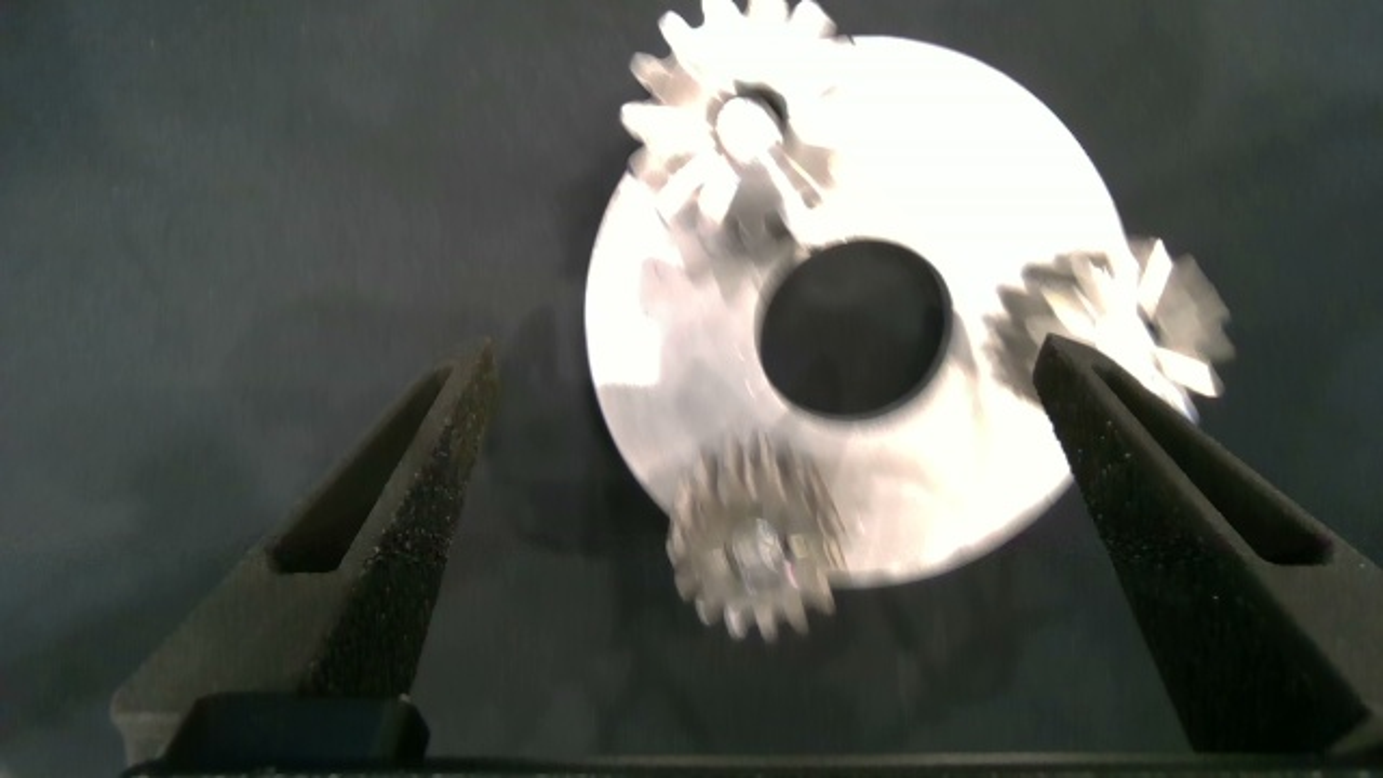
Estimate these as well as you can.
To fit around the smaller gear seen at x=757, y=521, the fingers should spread 1.8 in.
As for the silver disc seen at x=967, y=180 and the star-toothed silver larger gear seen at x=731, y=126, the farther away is the silver disc.
